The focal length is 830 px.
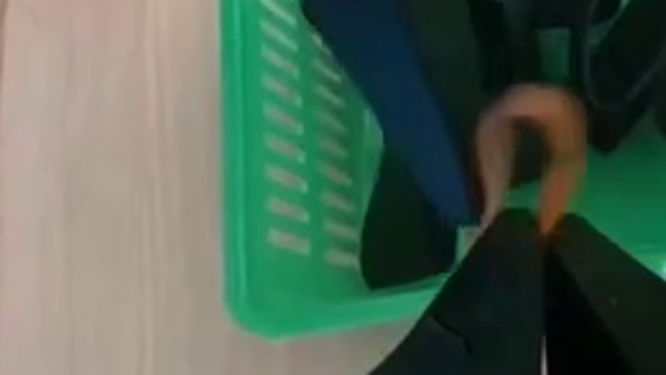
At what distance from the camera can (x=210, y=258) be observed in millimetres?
231

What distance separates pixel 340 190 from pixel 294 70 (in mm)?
32

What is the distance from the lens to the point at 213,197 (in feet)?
0.771

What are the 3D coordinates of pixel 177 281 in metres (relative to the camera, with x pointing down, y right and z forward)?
(0.024, -0.040, 0.232)

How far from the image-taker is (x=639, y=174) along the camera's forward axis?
197mm

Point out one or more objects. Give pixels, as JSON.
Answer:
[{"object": "orange rubber band", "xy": [526, 139]}]

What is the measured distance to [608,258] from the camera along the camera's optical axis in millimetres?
87

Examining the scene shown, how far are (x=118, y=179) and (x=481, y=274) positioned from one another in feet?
0.581

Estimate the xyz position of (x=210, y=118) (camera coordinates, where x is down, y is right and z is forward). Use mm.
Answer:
(-20, -33, 241)

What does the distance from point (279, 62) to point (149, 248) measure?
7.2 centimetres

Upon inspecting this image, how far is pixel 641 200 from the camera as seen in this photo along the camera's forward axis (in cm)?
19.6

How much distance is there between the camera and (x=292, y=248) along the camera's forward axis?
0.182 meters

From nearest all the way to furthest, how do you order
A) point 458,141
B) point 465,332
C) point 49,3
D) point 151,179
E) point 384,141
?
point 465,332 < point 458,141 < point 384,141 < point 151,179 < point 49,3

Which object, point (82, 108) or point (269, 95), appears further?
point (82, 108)

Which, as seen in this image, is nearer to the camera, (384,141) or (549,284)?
(549,284)

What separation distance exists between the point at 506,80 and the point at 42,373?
14.4 cm

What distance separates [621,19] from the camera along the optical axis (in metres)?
0.183

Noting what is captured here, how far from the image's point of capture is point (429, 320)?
7.5cm
